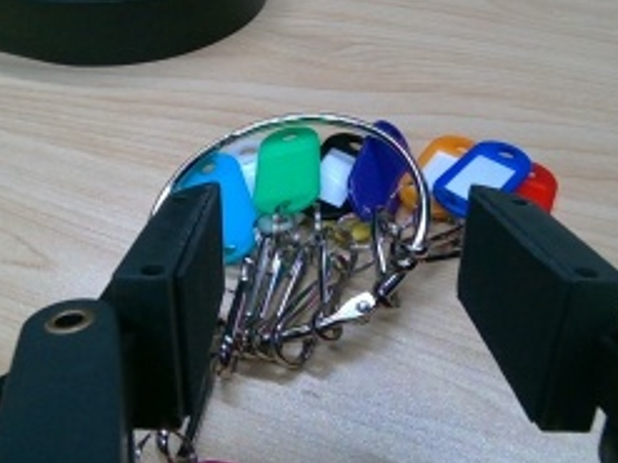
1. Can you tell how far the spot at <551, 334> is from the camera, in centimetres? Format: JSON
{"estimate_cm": 7.5}
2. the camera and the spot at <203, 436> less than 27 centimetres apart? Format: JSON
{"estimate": true}
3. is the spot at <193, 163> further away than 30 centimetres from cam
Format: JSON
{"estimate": false}
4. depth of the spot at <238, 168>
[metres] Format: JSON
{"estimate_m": 0.183}
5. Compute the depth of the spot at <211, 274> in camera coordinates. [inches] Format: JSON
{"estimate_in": 3.7}
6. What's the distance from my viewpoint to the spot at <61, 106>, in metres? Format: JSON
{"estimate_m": 0.218}
